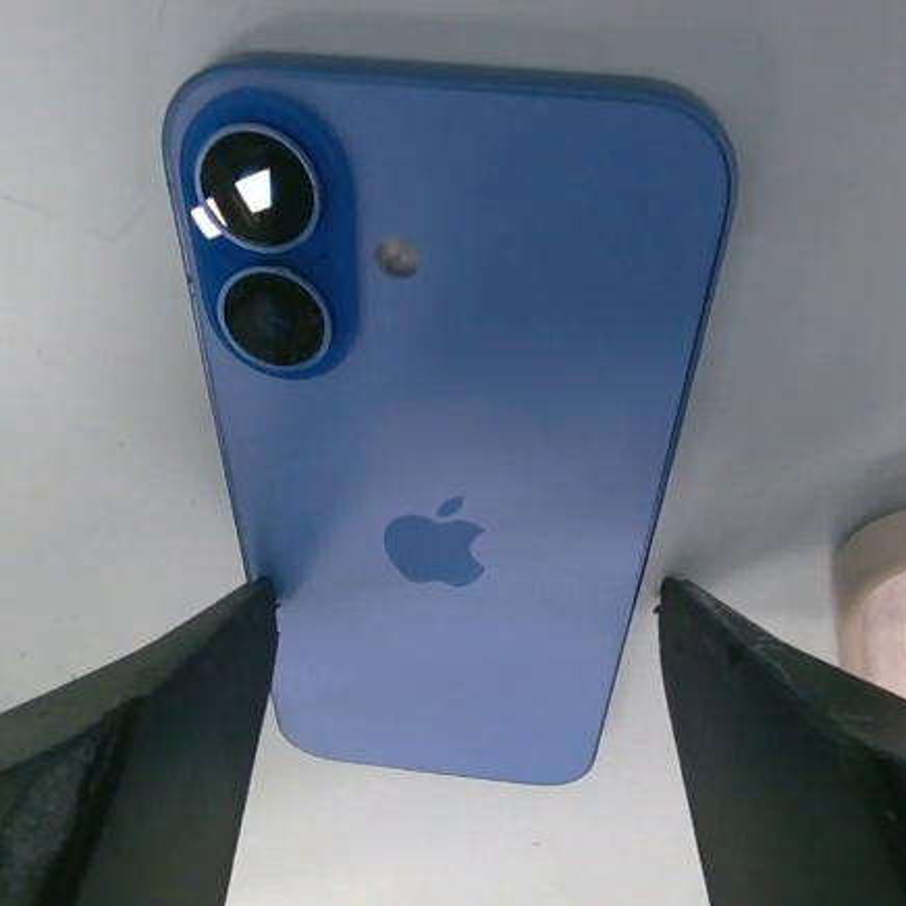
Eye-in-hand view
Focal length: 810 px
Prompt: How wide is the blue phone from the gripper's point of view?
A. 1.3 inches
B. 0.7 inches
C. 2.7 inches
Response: C. 2.7 inches

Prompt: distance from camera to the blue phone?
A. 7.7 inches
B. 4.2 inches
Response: B. 4.2 inches

